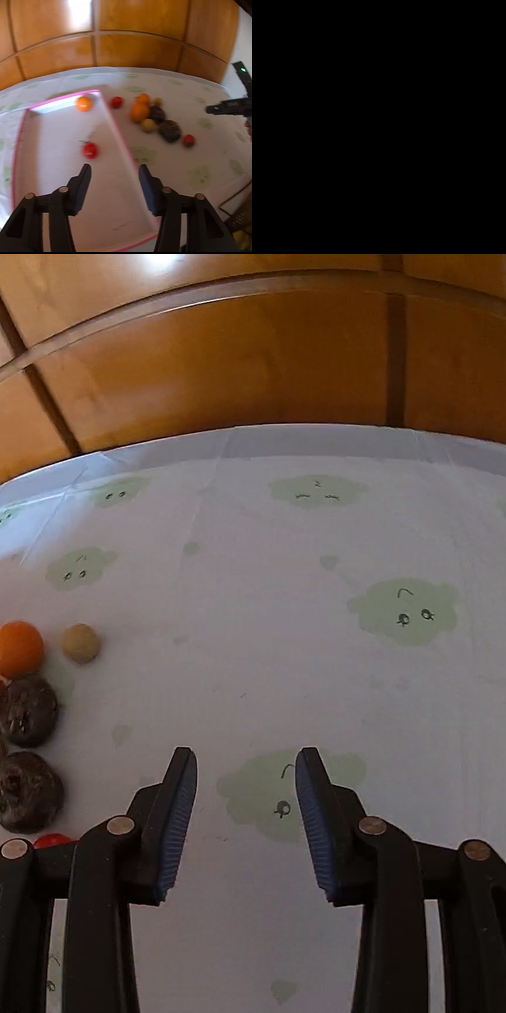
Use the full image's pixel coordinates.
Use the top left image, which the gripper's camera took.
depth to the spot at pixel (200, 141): 23.4 cm
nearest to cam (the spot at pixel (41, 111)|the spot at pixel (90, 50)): the spot at pixel (41, 111)
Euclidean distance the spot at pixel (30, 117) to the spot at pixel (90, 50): 34.9 cm
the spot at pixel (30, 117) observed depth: 21.7 cm
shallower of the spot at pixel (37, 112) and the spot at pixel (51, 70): the spot at pixel (37, 112)
